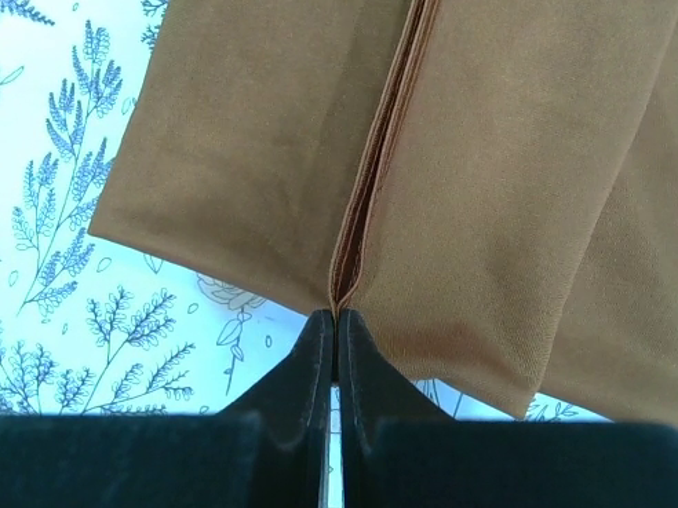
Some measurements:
**Find the depth of the spot at pixel x=309, y=399.**
roughly 3.4 in

**Give me the depth of the spot at pixel x=364, y=393.**
roughly 3.5 in

**what is distance between the spot at pixel x=364, y=393 and the spot at pixel x=93, y=245**
roughly 5.7 in

**how far is the spot at pixel x=374, y=318 from the spot at pixel x=298, y=102 in real life**
roughly 3.0 in

